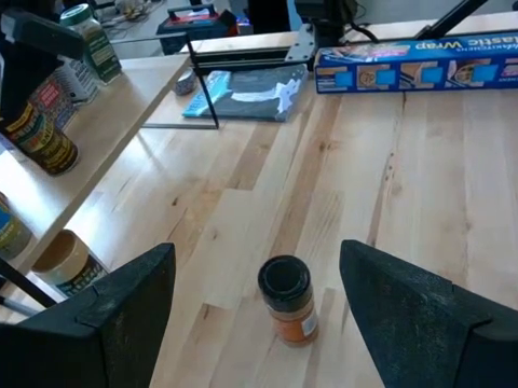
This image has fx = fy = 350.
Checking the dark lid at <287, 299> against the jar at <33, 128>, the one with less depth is the dark lid.
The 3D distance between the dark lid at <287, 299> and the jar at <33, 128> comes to thirty centimetres.
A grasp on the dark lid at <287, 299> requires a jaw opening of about four centimetres.
